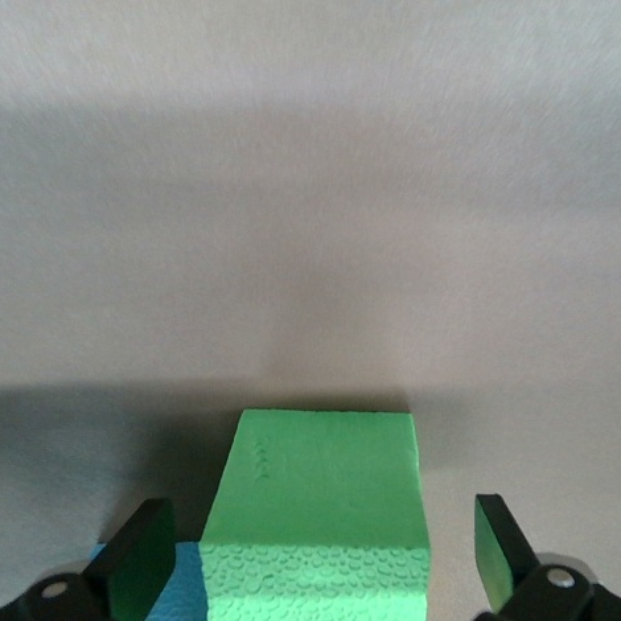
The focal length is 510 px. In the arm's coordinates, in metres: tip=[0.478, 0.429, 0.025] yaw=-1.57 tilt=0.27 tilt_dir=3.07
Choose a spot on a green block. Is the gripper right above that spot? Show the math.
Green block: at (316, 541)
Where the gripper would land: (325, 505)
Error right in the picture ≈ 0.001 m
Error up in the picture ≈ 0.021 m (measured parallel to the ground, though from here the point appears below the landing spot)
Picture right, in the arm's axes = (cos(yaw), sin(yaw)) = (cos(-1.57), sin(-1.57)) = (0.001, -1.000)
Picture up, in the arm's axes = (-sin(yaw), cos(yaw)) = (1.000, 0.001)
Move = error right × picture right + error up × picture up = 0.001 × (0.001, -1.000) + 0.021 × (1.000, 0.001) = (0.021, -0.001) m
Goal = tip + move = (0.478, 0.429) + (0.021, -0.001) = (0.499, 0.428) m
Distance to move = √(0.021² + (-0.001)²) = 0.021 m
Lined up (within 0.02 m)? 0.021 ≥ 0.02, so no
